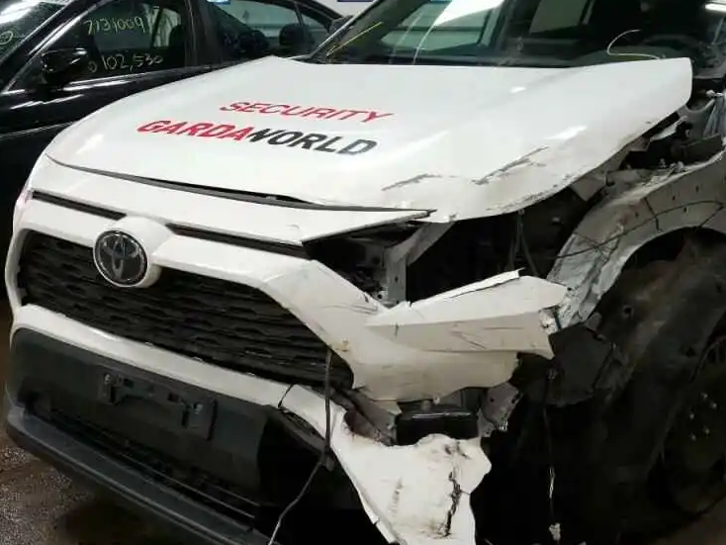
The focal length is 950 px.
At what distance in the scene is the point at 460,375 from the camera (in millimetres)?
1761

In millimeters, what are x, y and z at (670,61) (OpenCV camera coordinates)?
(755, -520, 2275)

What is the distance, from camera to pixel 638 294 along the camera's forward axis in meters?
2.08

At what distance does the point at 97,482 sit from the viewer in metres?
2.22

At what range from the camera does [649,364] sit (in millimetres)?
1976

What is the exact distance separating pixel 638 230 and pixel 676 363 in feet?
0.98

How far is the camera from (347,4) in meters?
9.94

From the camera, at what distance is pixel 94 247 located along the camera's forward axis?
2.11 metres

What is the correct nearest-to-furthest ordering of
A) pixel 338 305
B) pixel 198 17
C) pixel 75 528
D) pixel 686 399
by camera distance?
pixel 338 305
pixel 686 399
pixel 75 528
pixel 198 17

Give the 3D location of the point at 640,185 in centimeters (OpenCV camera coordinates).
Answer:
(62, -20, 208)

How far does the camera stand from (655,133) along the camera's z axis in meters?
2.20

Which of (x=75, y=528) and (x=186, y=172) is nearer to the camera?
(x=186, y=172)

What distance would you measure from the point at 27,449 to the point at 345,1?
8196 millimetres

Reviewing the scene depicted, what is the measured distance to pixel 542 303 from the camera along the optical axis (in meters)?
1.75

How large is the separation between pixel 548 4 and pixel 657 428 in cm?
160

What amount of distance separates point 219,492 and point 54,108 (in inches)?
116

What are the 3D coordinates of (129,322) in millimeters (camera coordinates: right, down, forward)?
(-519, 113, 2200)

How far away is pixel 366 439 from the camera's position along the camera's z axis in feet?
5.88

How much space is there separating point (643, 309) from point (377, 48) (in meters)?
1.44

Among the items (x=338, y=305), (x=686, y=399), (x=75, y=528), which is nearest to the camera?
(x=338, y=305)

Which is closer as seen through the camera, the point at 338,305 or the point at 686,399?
the point at 338,305

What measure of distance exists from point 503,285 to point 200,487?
85cm
